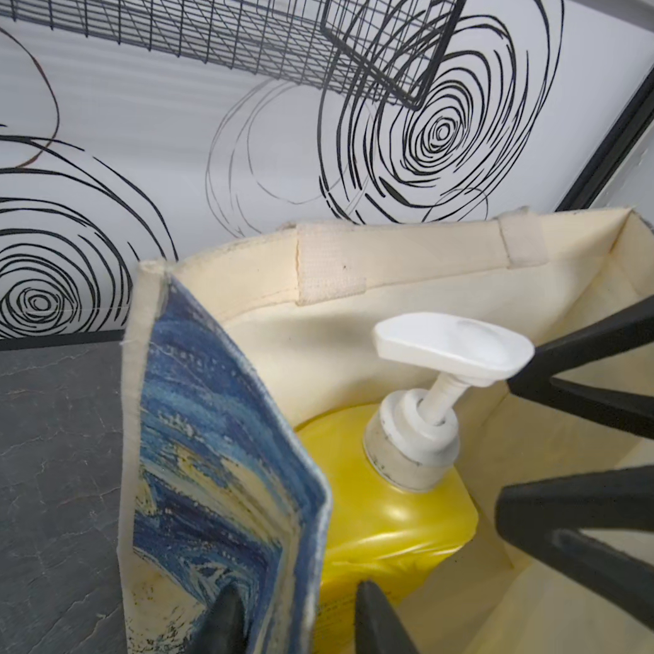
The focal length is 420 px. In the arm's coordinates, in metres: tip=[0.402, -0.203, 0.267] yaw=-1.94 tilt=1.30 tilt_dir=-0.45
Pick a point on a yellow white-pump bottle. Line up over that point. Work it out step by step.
Yellow white-pump bottle: pixel (390, 525)
Going straight down, the gripper lands at: (298, 596)
Error right in the image ≈ 0.051 m
Error up in the image ≈ 0.045 m
Image right, in the arm's axes = (cos(yaw), sin(yaw)) = (cos(-1.94), sin(-1.94)) = (-0.361, -0.933)
Image up, in the arm's axes = (-sin(yaw), cos(yaw)) = (0.933, -0.361)
Move = error right × image right + error up × image up = 0.051 × (-0.361, -0.933) + 0.045 × (0.933, -0.361) = (0.024, -0.064) m
New position = tip + move = (0.402, -0.203) + (0.024, -0.064) = (0.426, -0.267) m
Length of the move = √(0.024² + (-0.064)²) = 0.068 m
Lined up to begin with (within 0.02 m)? 0.068 ≥ 0.02, so no
